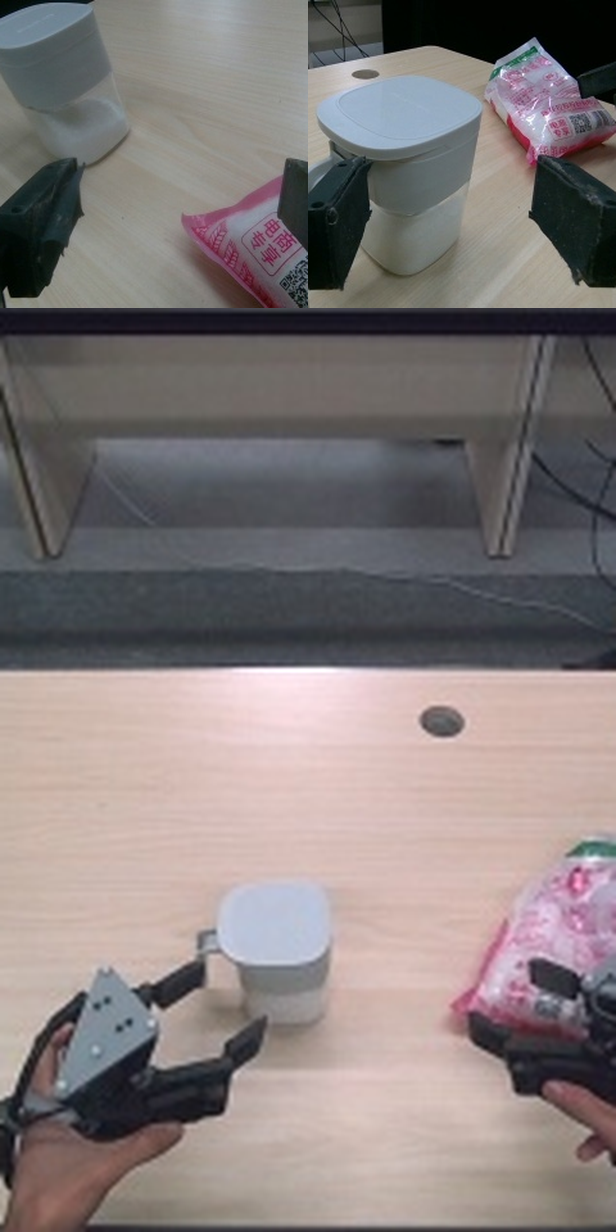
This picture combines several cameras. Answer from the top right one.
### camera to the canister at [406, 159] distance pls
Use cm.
13

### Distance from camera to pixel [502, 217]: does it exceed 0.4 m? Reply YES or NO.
NO

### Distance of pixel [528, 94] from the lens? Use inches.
14

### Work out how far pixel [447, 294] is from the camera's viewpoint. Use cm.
19

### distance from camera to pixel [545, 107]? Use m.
0.33

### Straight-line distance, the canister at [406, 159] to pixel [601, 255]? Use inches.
3

